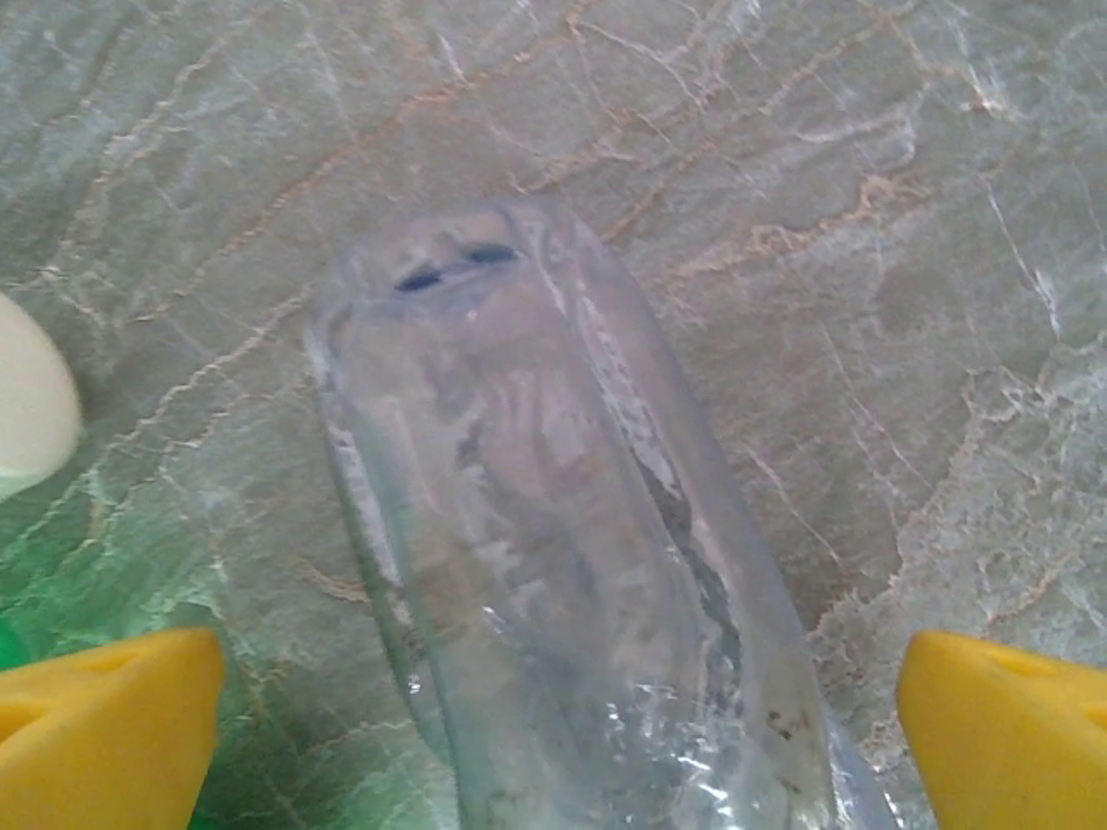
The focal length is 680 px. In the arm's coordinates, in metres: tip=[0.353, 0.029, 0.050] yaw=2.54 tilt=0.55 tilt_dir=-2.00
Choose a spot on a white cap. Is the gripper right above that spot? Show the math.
White cap: pixel (40, 407)
Spot straight below the gripper: (581, 612)
Offset right in the image ~ -0.092 m
Offset up in the image ~ 0.037 m
Image right, in the arm's axes = (cos(yaw), sin(yaw)) = (cos(2.54), sin(2.54)) = (-0.824, 0.566)
Image up, in the arm's axes = (-sin(yaw), cos(yaw)) = (-0.566, -0.824)
Move = offset right * image right + offset up * image up = -0.092 * (-0.824, 0.566) + 0.037 * (-0.566, -0.824) = (0.055, -0.083) m
New position = tip + move = (0.353, 0.029) + (0.055, -0.083) = (0.408, -0.054) m
Distance to move = sqrt(0.055**2 + (-0.083)**2) = 0.100 m
Lined up (within 0.02 m)? 0.100 >= 0.02, so no
